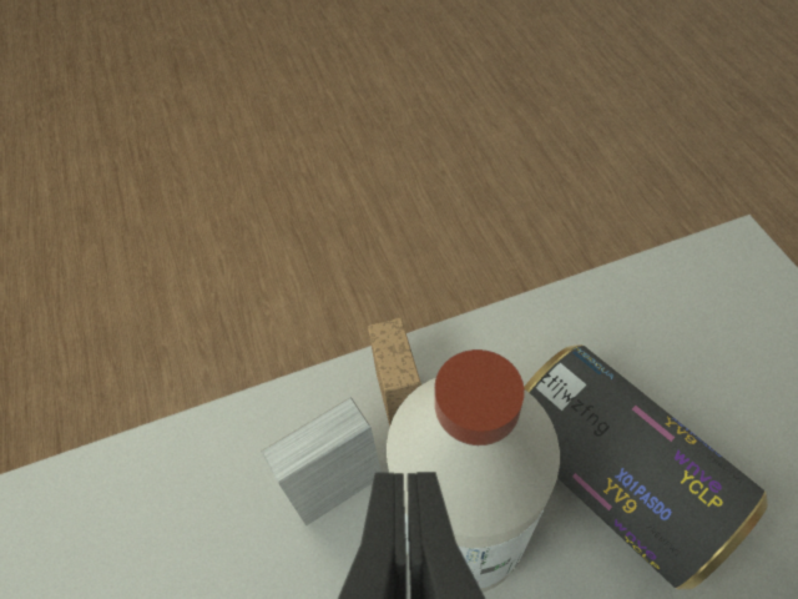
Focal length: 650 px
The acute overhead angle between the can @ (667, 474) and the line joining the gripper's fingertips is 49 degrees.
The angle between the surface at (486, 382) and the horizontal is 0 degrees.
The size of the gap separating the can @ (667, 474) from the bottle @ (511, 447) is 1.6 cm.
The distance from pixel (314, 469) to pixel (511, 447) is 12.5 cm.
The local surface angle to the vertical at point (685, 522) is 57 degrees.
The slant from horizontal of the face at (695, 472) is 6 degrees.
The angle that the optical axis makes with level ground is 56 degrees.
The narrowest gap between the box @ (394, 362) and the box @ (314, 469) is 1.9 cm.
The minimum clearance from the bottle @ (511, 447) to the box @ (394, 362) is 2.9 cm.
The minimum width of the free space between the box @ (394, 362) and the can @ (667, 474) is 4.8 cm.
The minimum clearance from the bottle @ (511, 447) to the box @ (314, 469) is 2.0 cm.
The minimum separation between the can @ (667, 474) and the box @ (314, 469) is 7.4 cm.
